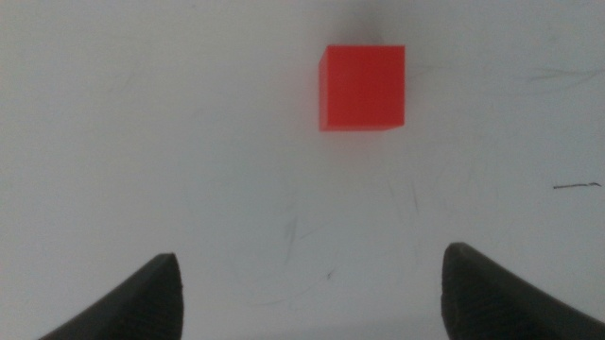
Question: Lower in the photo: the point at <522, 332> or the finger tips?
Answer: the point at <522, 332>

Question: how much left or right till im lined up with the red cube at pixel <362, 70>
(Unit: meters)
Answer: 0.032 m to the right

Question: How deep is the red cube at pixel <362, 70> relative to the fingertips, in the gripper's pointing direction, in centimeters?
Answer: 16.1 cm

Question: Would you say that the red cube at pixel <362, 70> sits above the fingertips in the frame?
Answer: yes

